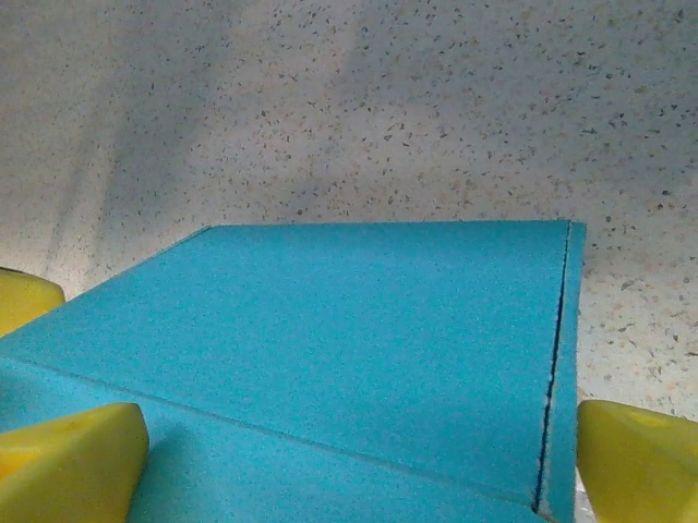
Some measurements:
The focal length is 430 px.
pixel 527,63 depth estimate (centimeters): 19.2
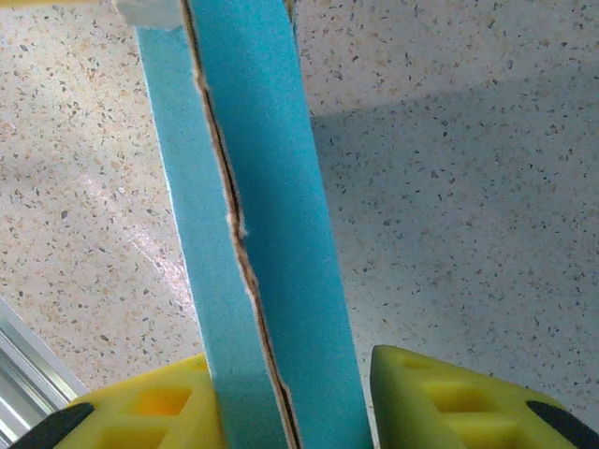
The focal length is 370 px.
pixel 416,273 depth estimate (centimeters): 19.6
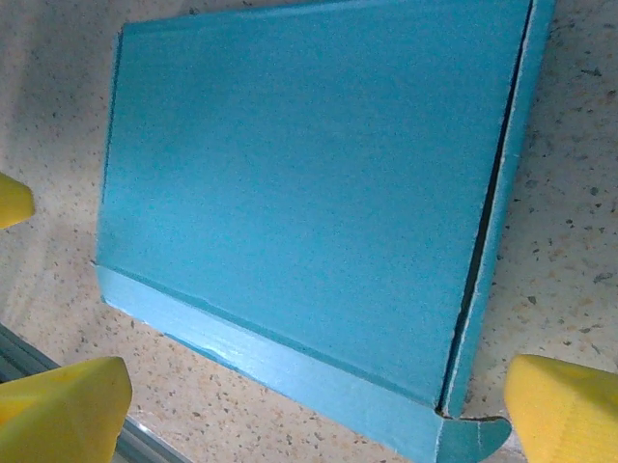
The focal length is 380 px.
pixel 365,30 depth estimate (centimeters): 12.9
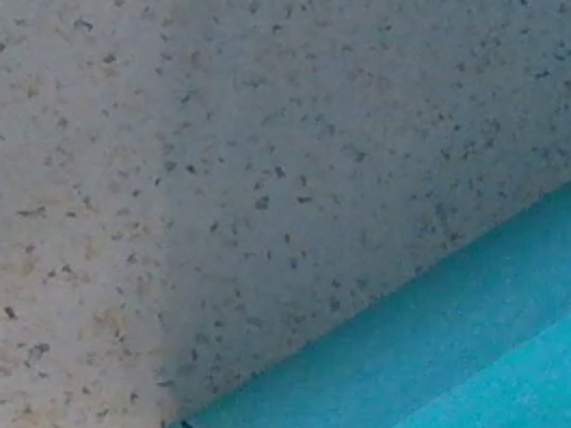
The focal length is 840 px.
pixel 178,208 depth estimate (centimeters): 23.1
